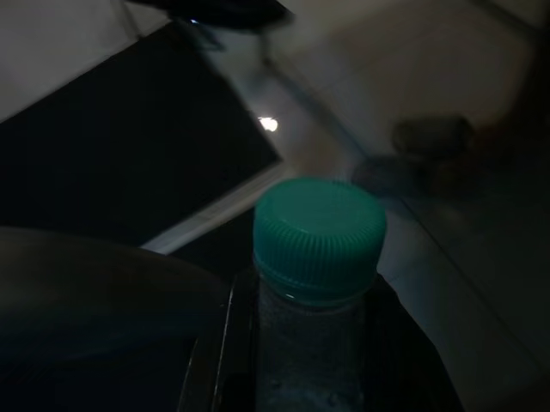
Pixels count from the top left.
How far is the spot at pixel x=266, y=105 from the spot at pixel x=366, y=135? I need it in cm. No need to be exact.

29 cm.

How far is the spot at pixel x=381, y=110 from me, looking through this camera? I need it in cm. No need to be exact.

85 cm.

As seen in the photo, which lies farther from the camera: the spot at pixel x=259, y=310 or the spot at pixel x=498, y=33?

The spot at pixel x=498, y=33.

Depth estimate for the spot at pixel x=366, y=135, please. I need it in cm. No need to be exact.

84 cm.

I'd like the distance from the camera to the spot at pixel x=475, y=61. I need it in cm. No need to be exact.

84 cm.

